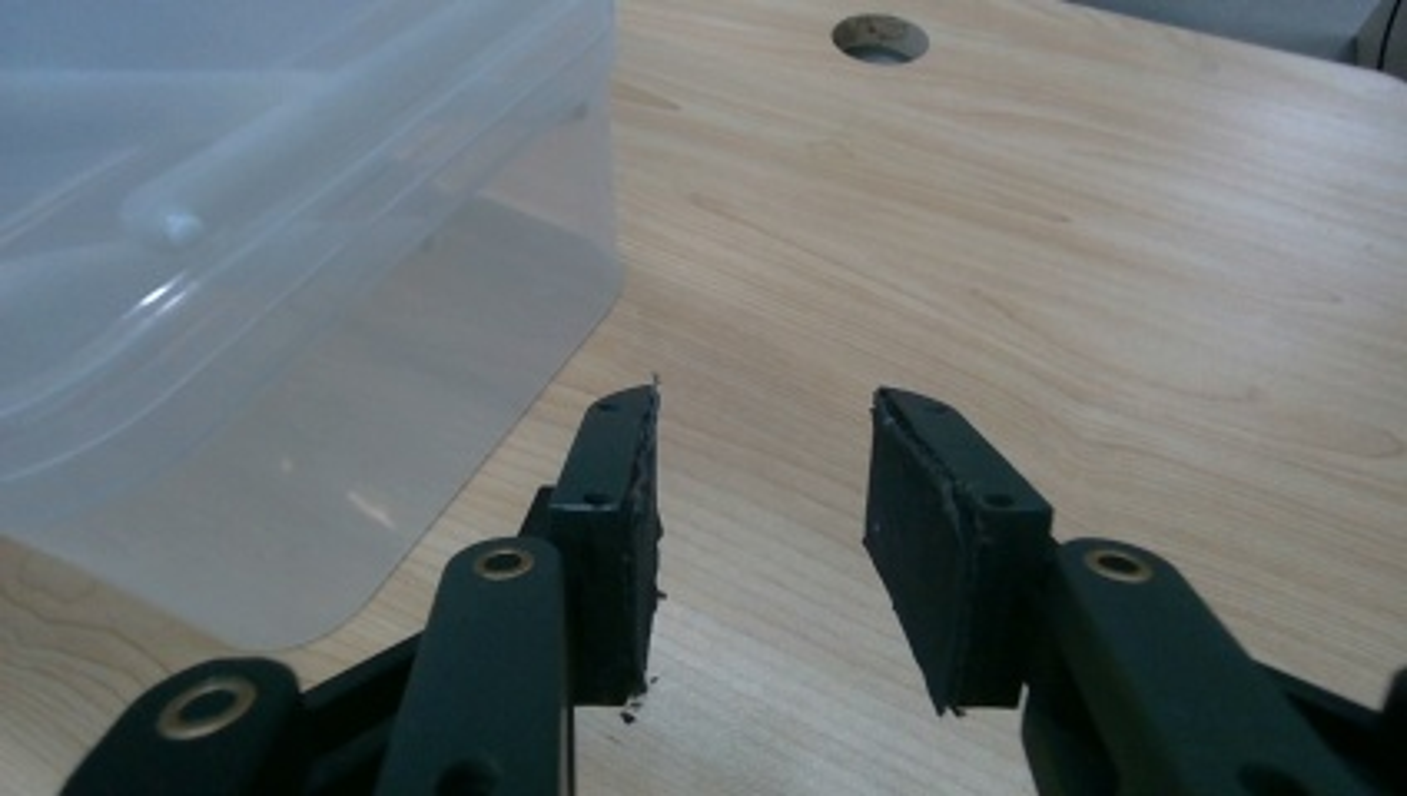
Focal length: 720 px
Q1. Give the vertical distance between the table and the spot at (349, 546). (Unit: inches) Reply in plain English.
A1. It's 0.8 inches up.

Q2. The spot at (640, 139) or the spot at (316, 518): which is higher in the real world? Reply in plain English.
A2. The spot at (316, 518) is higher.

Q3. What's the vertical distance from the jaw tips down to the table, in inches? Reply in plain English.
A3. The tips are 3.9 inches up.

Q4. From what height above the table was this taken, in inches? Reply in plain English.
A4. It's 7.6 inches up.

